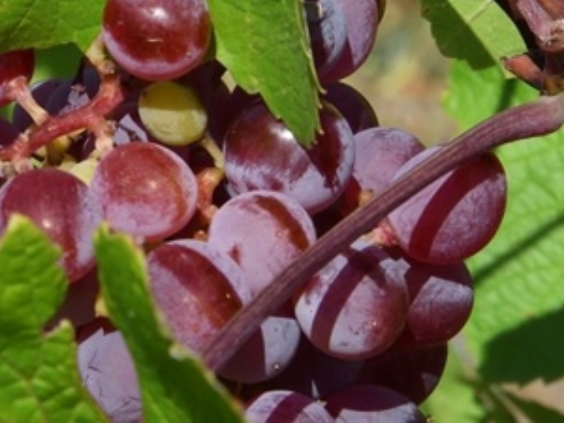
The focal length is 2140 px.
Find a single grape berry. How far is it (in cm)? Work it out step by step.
Position in the image: (450, 211)
Edges: (401, 247), (504, 172)
Size in pixels = √((504 − 401)² + (247 − 172)²) = 127 px
True size ≈ 1.8 cm
Distance = focal length × true size ÷ size in pixels = 2140 × 1.8 ÷ 127 = 30.3 cm
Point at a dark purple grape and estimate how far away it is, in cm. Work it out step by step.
Position in the image: (288, 156)
Edges: (222, 145), (350, 168)
Size in pixels = √((350 − 222)² + (168 − 145)²) = 130 px
True size ≈ 1.8 cm
Distance = focal length × true size ÷ size in pixels = 2140 × 1.8 ÷ 130 = 29.6 cm
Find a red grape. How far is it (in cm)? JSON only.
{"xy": [156, 25], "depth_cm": 29.8}
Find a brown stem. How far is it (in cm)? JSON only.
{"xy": [386, 203], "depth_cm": 27.5}
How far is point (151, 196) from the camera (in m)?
0.296
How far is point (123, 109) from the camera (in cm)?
31.4
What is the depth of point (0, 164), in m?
0.312
